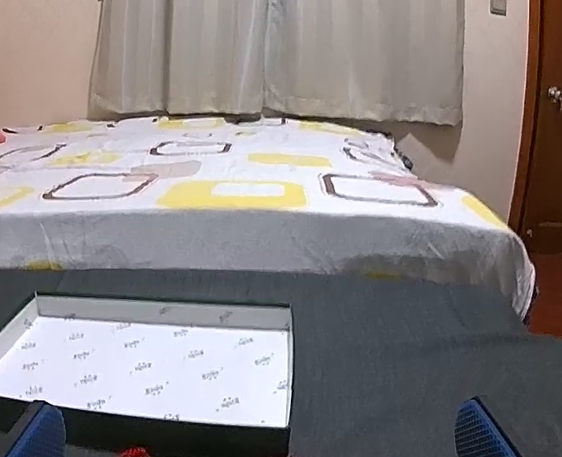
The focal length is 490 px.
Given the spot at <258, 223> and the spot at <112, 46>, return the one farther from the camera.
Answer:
Probably the spot at <112, 46>.
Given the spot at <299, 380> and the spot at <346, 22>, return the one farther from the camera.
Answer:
Probably the spot at <346, 22>.
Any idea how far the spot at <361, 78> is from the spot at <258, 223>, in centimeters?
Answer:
Around 146cm, point to point.
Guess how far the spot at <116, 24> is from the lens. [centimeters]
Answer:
Roughly 193cm.
